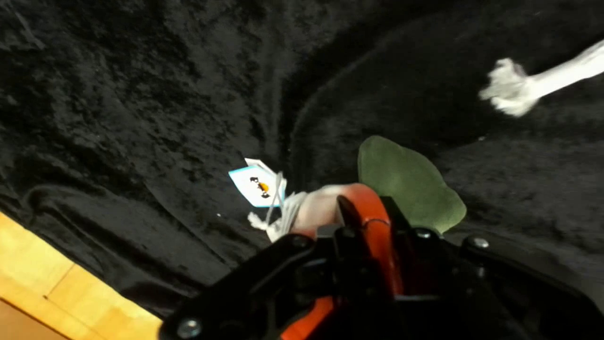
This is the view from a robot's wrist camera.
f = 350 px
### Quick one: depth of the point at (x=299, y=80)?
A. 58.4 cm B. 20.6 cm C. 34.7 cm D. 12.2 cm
B

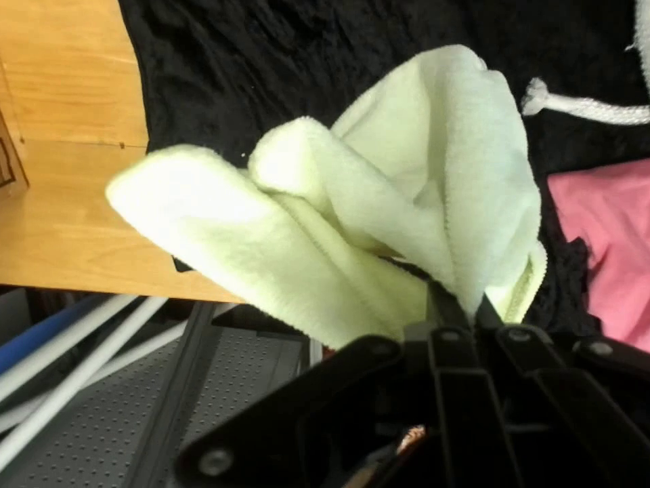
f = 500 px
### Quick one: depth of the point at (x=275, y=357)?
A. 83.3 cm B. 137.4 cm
B

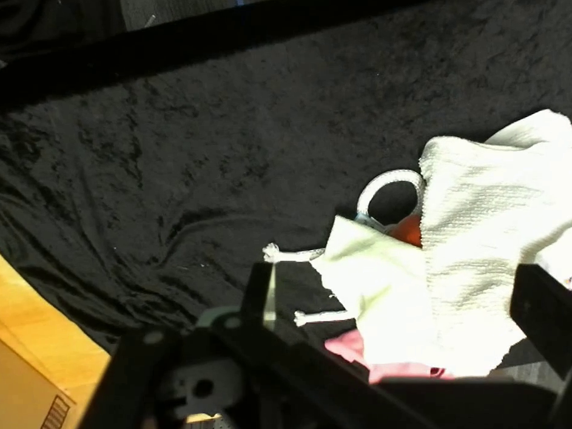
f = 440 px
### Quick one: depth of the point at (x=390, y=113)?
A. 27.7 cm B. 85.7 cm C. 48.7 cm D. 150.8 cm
C

